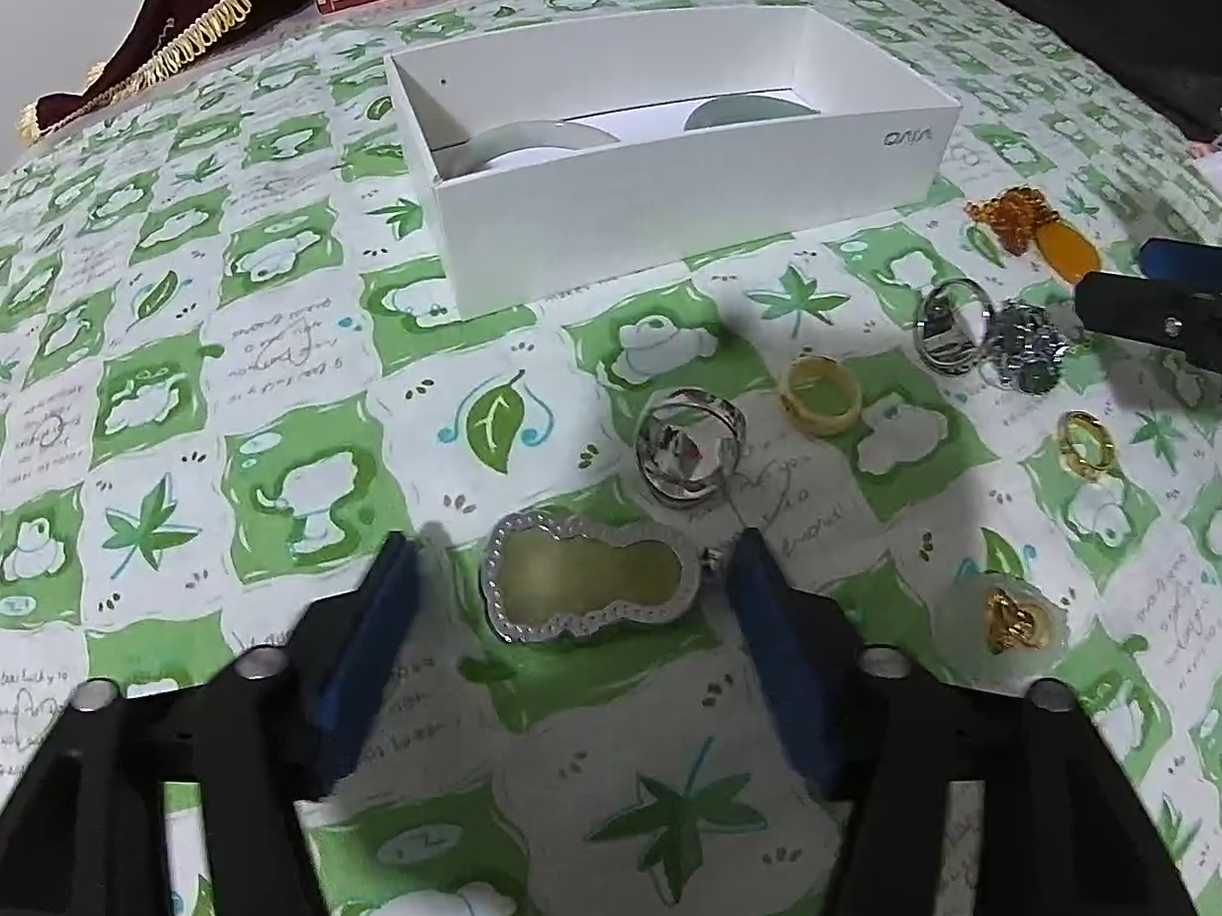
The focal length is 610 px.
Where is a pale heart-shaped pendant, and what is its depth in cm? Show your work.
Location: (554, 574)
Endpoints: (480, 576), (699, 576)
Apparent size = 699 − 480 = 219 px
Physical size ≈ 4.4 cm
Depth = focal length × physical size ÷ apparent size = 610 × 4.4 ÷ 219 = 12.3 cm
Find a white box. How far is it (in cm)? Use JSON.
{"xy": [653, 197], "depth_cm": 16.0}
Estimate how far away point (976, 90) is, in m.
0.279
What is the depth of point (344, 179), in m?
0.214
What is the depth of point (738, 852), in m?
0.084
